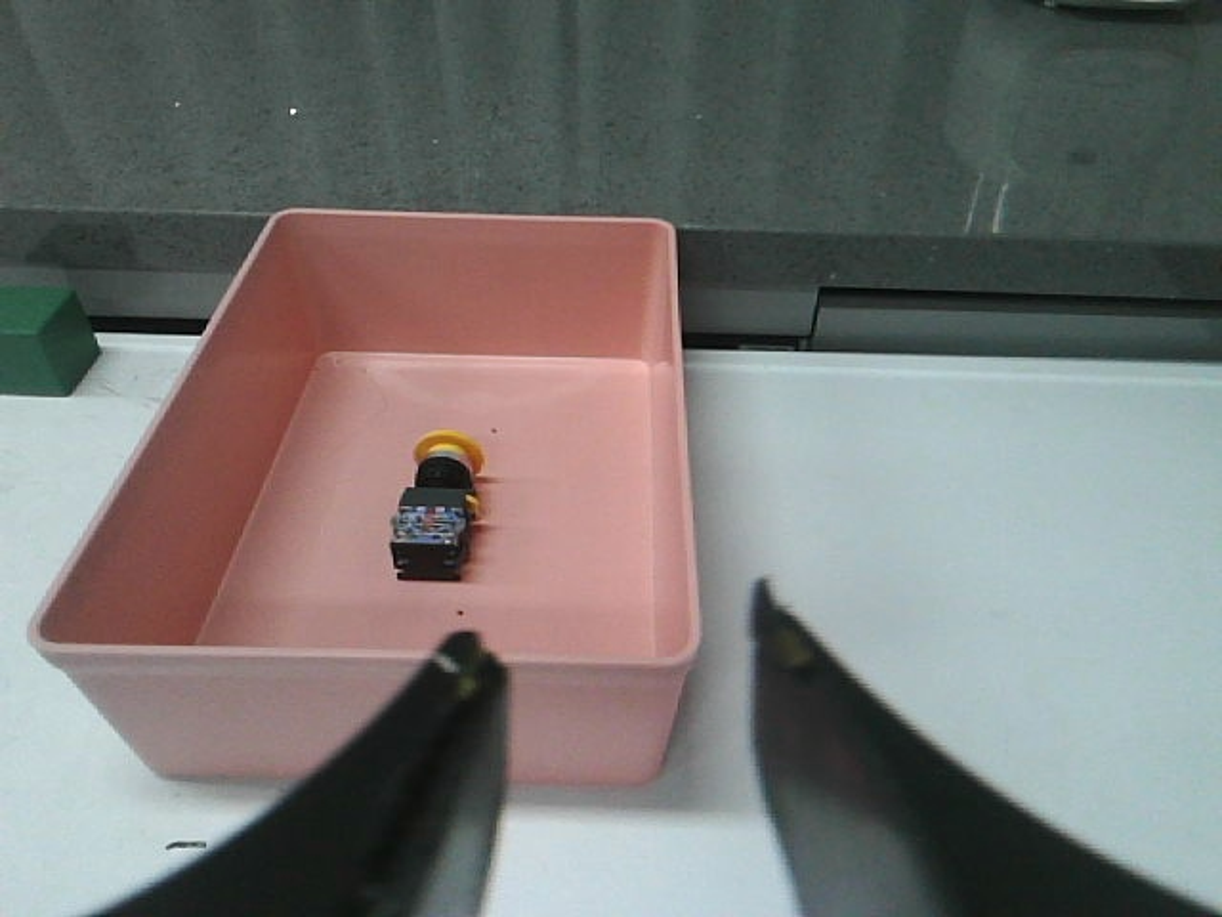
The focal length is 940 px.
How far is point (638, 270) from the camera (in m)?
0.575
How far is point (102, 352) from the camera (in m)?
0.620
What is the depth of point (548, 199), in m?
0.598
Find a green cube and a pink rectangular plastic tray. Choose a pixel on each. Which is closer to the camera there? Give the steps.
Green cube: at (48, 344), depth: about 56.5 cm
Pink rectangular plastic tray: at (231, 616), depth: about 45.9 cm
Compare the depths: 45.9 < 56.5
Closer: pink rectangular plastic tray
